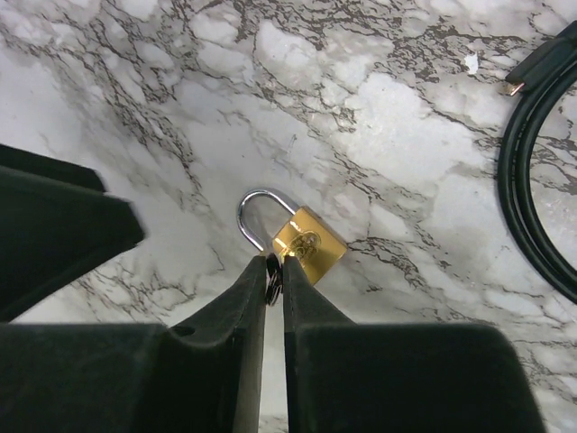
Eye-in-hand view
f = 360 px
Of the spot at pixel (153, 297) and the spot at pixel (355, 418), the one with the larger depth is the spot at pixel (153, 297).
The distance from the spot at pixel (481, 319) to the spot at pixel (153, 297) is 7.2 in.
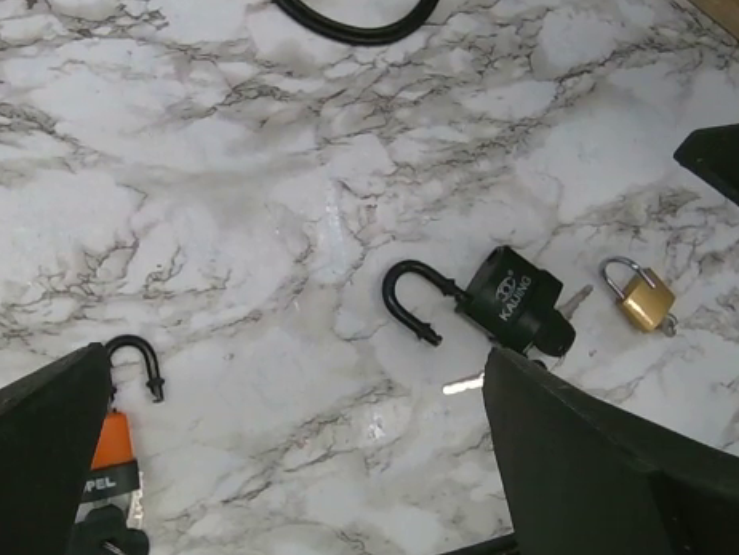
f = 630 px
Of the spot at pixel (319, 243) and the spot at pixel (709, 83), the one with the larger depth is the spot at pixel (709, 83).
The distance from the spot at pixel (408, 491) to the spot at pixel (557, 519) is 12.0 in.
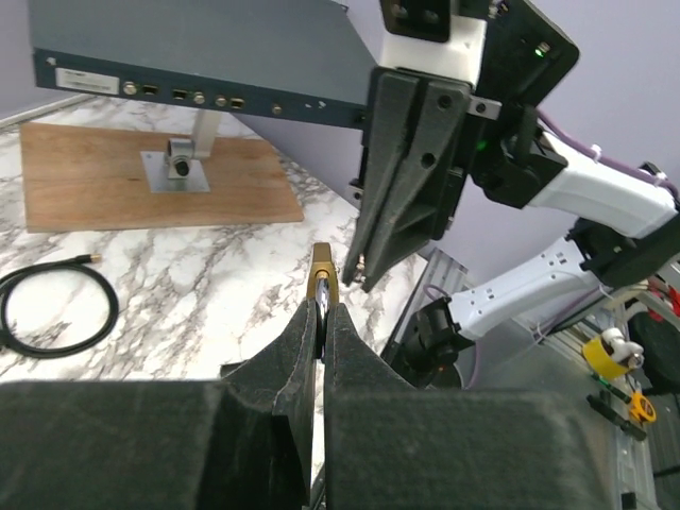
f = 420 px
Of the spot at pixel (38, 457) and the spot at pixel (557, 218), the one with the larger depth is the spot at pixel (557, 218).
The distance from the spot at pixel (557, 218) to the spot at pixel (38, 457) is 34.9 in.
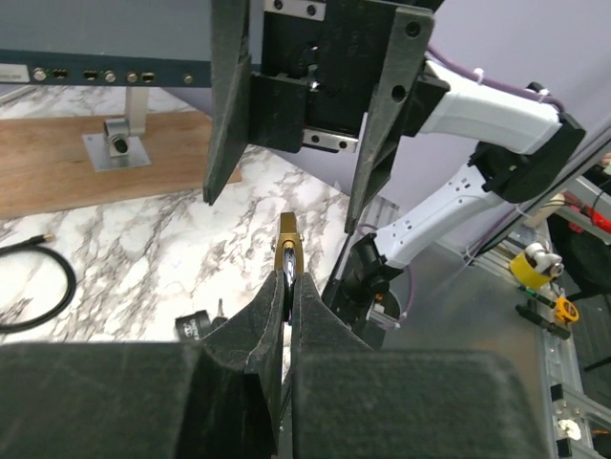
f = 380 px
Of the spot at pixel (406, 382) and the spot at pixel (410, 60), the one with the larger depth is the spot at pixel (410, 60).
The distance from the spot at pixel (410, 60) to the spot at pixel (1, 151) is 28.5 in.
